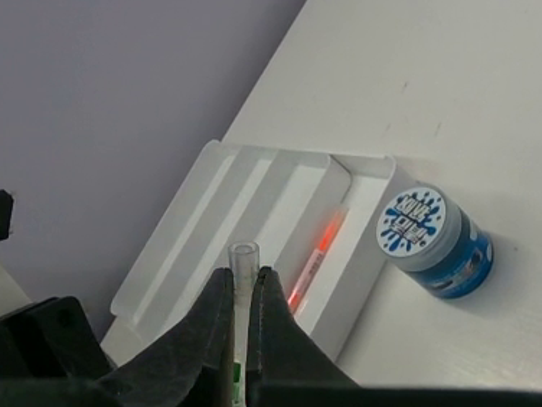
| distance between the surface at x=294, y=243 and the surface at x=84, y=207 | 14.2 in |
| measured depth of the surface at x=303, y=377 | 3.1 in |
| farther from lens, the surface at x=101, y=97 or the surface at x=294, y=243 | the surface at x=101, y=97 |
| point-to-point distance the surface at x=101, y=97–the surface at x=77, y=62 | 2.1 in |
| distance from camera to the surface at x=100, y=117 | 30.3 in |
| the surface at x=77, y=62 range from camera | 29.3 in |
